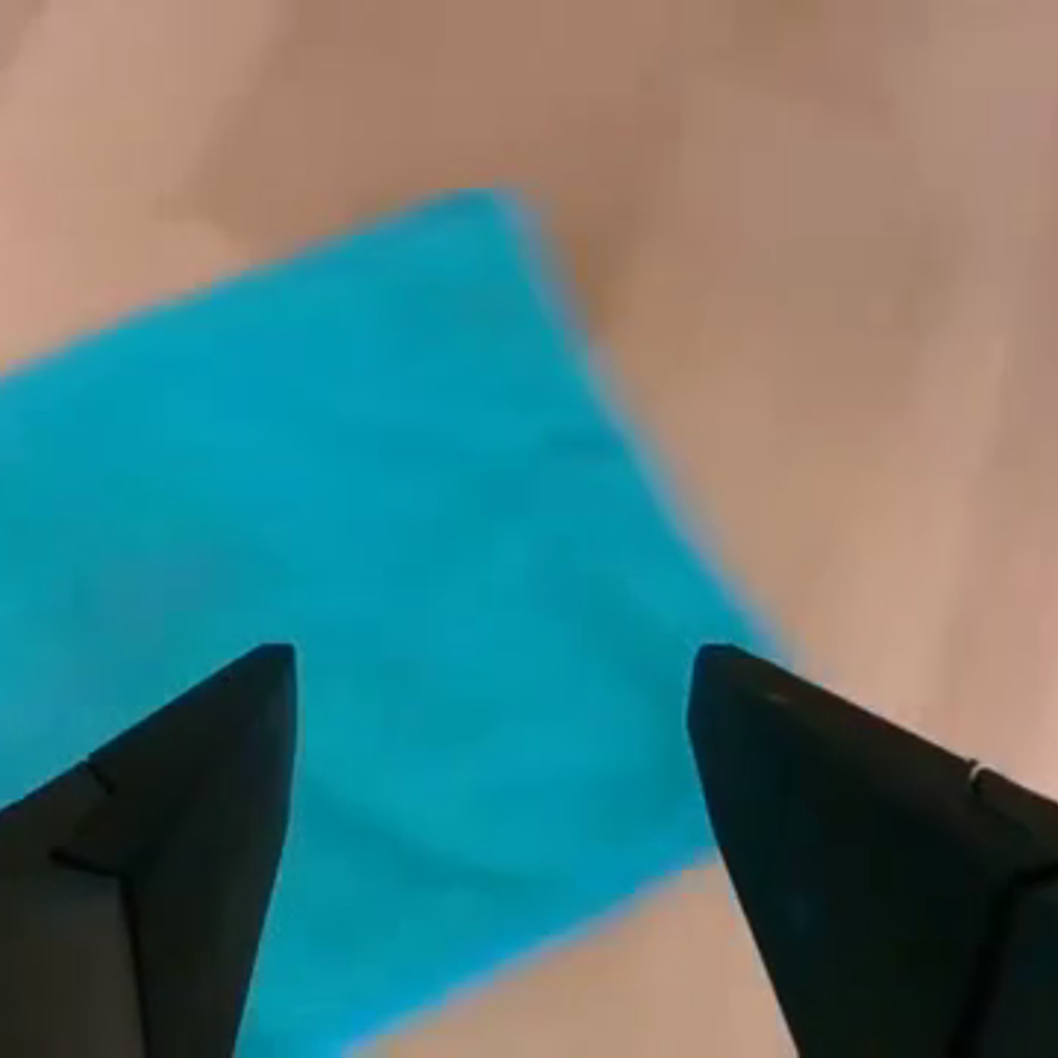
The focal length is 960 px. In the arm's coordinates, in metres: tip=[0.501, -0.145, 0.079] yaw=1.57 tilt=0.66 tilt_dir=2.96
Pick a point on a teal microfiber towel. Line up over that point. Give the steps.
Teal microfiber towel: pixel (318, 465)
Where the gripper would land: (411, 756)
Error right in the picture: about -0.018 m
Error up in the picture: about 0.057 m
Picture right, in the arm's axes = (cos(yaw), sin(yaw)) = (cos(1.57), sin(1.57)) = (0.001, 1.000)
Picture up, in the arm's axes = (-sin(yaw), cos(yaw)) = (-1.000, 0.001)
Move = error right * picture right + error up * picture up = -0.018 * (0.001, 1.000) + 0.057 * (-1.000, 0.001) = (-0.057, -0.018) m
Goal = tip + move = (0.501, -0.145) + (-0.057, -0.018) = (0.444, -0.163) m
Distance to move = sqrt((-0.057)^2 + (-0.018)^2) = 0.060 m
Already lined up (within 0.02 m)? 0.060 >= 0.02, so no
